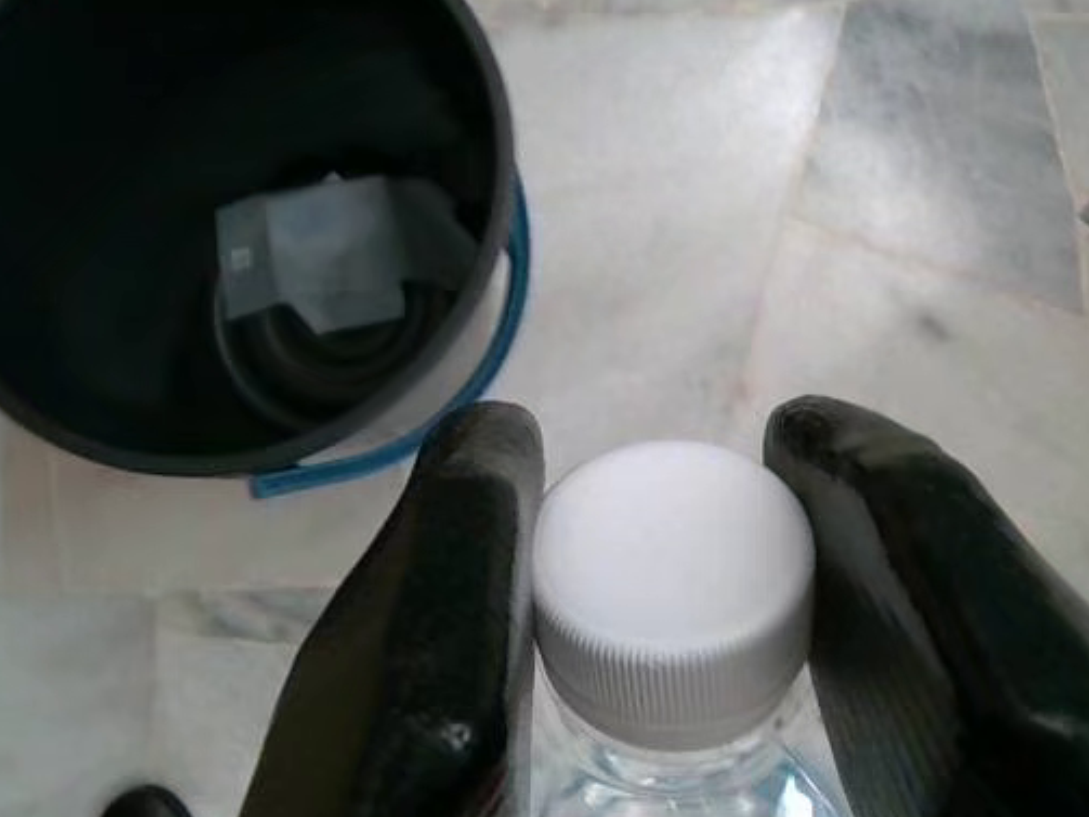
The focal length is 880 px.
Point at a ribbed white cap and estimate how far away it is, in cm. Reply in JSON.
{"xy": [670, 547], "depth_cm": 8.2}
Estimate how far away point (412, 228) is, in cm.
67.5
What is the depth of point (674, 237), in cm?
68.9
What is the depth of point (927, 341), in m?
0.68
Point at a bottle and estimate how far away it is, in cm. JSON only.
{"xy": [665, 696], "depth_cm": 7.7}
